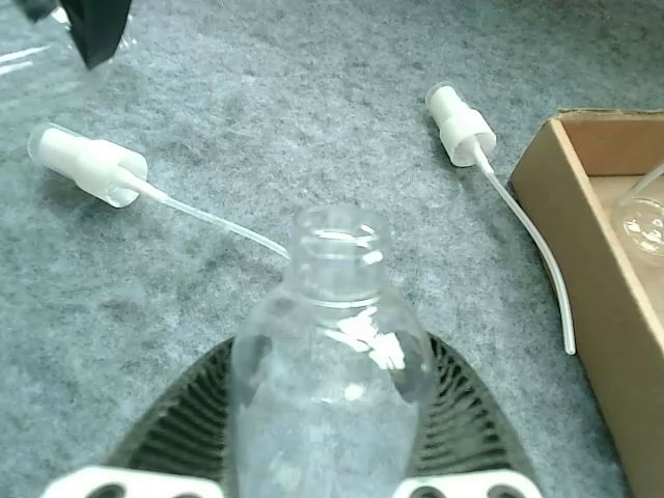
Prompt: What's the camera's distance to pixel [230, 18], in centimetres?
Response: Looks like 26.6 centimetres.

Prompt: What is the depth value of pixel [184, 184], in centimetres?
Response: 20.6 centimetres from the camera.

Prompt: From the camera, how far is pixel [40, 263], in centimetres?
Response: Roughly 17.9 centimetres.

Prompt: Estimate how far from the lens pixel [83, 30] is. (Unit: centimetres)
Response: Looks like 13.6 centimetres.

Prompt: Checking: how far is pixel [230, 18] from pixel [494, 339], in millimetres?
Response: That's roughly 222 millimetres.

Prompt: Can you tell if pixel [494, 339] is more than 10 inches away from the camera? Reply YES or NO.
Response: NO

